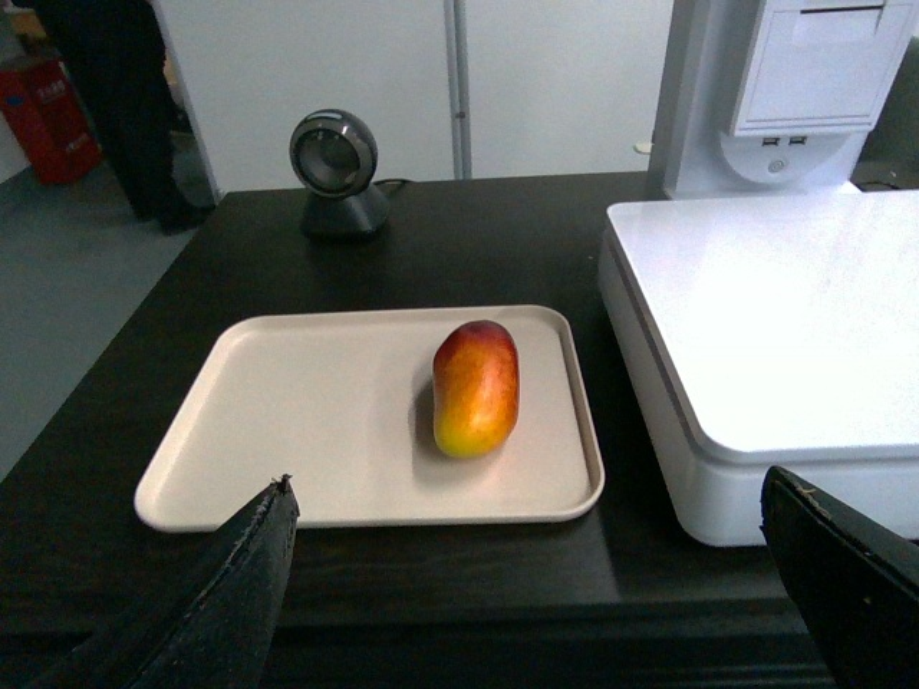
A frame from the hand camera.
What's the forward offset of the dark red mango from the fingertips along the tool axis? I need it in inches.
9.3 inches
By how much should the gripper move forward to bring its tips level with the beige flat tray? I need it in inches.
10.9 inches
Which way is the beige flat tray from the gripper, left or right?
left
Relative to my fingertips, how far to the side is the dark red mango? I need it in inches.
0.3 inches to the left
